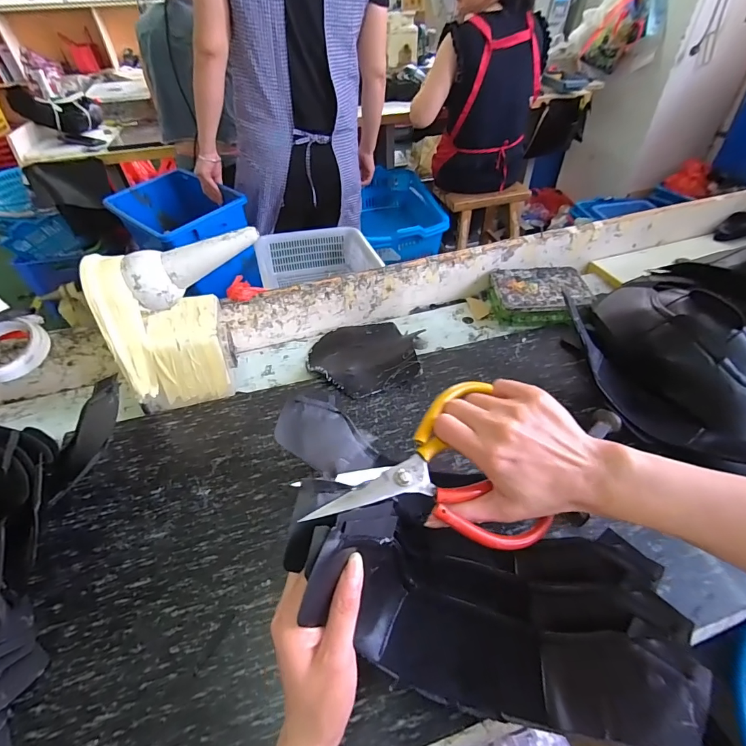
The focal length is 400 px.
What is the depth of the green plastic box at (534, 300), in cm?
69.0
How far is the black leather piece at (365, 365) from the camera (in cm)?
60.1
